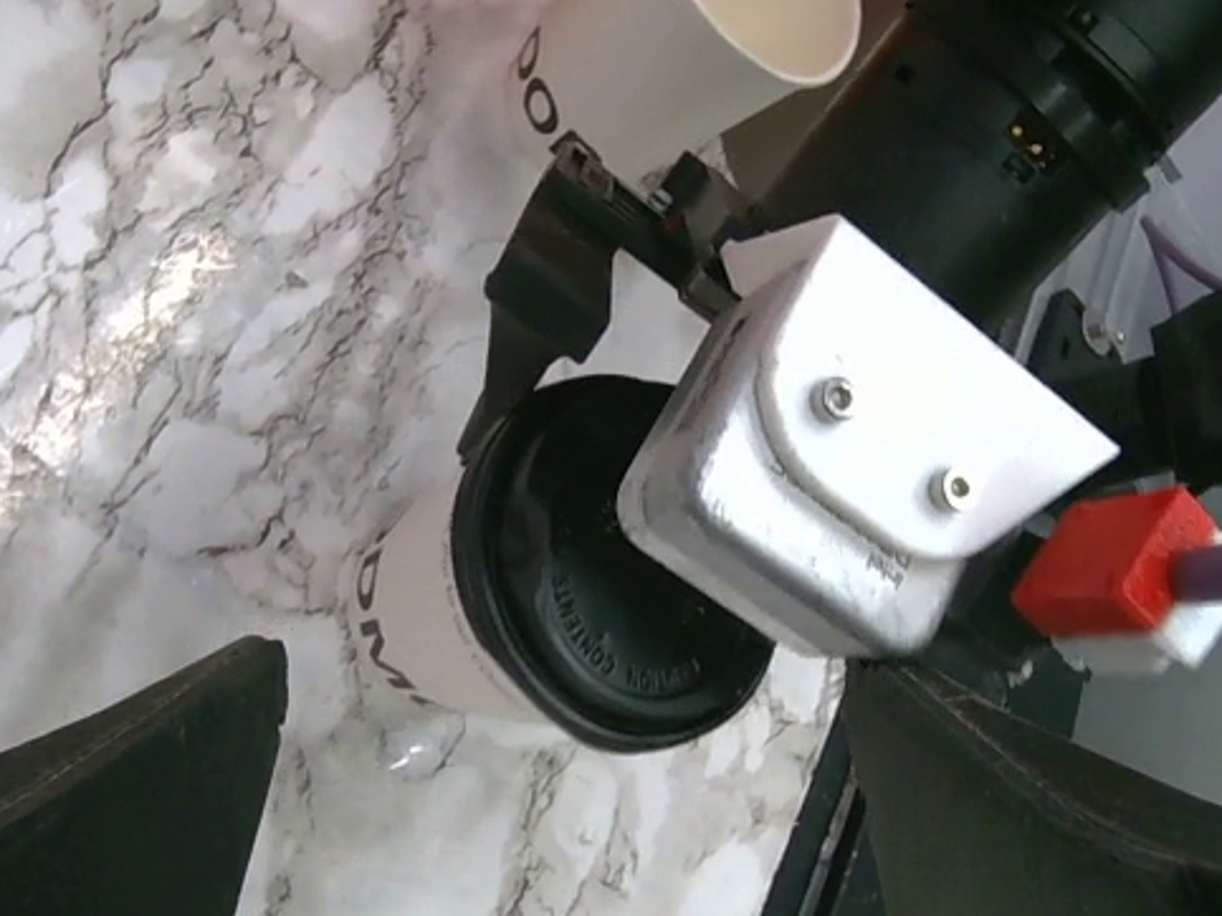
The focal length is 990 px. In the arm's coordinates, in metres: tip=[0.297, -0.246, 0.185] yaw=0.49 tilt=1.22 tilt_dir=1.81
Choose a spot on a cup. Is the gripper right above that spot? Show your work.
Cup: pixel (504, 603)
Going straight down, the gripper lands at: (252, 733)
Error right in the image ≈ 0.019 m
Error up in the image ≈ 0.021 m
Image right, in the arm's axes = (cos(yaw), sin(yaw)) = (cos(0.49), sin(0.49)) = (0.882, 0.471)
Image up, in the arm's axes = (-sin(yaw), cos(yaw)) = (-0.471, 0.882)
Move = error right × image right + error up × image up = 0.019 × (0.882, 0.471) + 0.021 × (-0.471, 0.882) = (0.007, 0.027) m
Goal = tip + move = (0.297, -0.246) + (0.007, 0.027) = (0.304, -0.219) m
Length of the move = √(0.007² + 0.027²) = 0.028 m
Lined up (within 0.02 m)? 0.028 ≥ 0.02, so no
